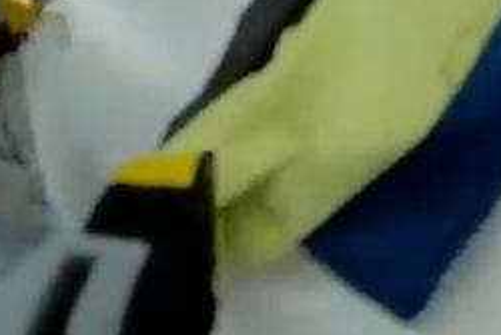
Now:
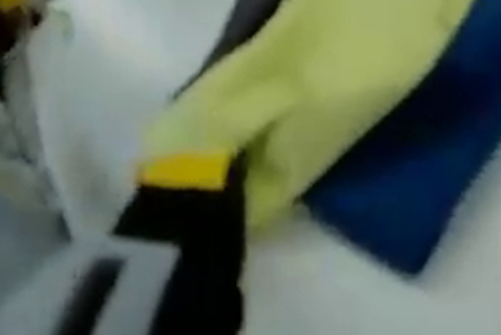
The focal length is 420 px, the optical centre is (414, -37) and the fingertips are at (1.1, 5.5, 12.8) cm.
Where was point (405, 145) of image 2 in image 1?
[412, 197]
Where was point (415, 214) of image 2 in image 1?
[414, 264]
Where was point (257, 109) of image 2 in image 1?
[260, 151]
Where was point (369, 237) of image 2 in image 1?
[369, 283]
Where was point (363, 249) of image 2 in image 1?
[363, 294]
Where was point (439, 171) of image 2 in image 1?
[444, 224]
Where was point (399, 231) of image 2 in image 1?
[399, 279]
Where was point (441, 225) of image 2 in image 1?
[439, 277]
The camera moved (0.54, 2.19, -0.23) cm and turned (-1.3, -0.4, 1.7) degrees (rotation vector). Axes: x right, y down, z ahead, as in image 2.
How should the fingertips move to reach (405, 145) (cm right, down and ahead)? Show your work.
Match in image 1: (412, 197)
Lens distortion: too large to triangulate
Depth ≈ 16.6 cm
Right of the camera ≈ -0.4 cm
Down from the camera ≈ 7.7 cm
From the fingertips = (right, down, depth) − fingertips = (-0.4, 7.7, 16.6) − (1.1, 5.5, 12.8) = (-1.5, 2.2, 3.8) cm
Is that point where the fingertips would close? no
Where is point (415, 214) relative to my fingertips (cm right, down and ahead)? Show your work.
Match in image 1: (414, 264)
Lens distortion: too large to triangulate
Depth ≈ 14.3 cm
Right of the camera ≈ 0.0 cm
Down from the camera ≈ 9.8 cm
From the fingertips = (right, down, depth) − fingertips = (0.0, 9.8, 14.3) − (1.1, 5.5, 12.8) = (-1.1, 4.3, 1.5) cm
Is that point where the fingertips would close? no
